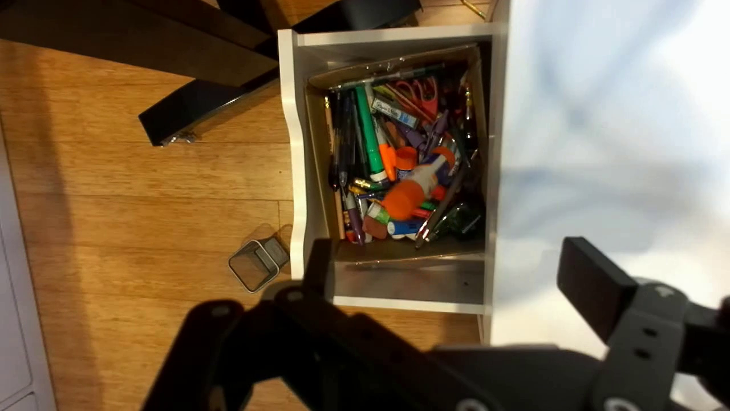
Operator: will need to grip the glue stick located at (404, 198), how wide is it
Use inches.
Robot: 1.5 inches.
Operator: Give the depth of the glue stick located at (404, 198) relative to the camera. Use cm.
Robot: 54.4 centimetres.
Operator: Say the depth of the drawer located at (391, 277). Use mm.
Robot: 583 millimetres.
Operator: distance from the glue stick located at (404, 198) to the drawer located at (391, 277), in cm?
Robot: 11.6 centimetres.
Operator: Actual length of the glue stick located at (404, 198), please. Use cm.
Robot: 11.2 centimetres.
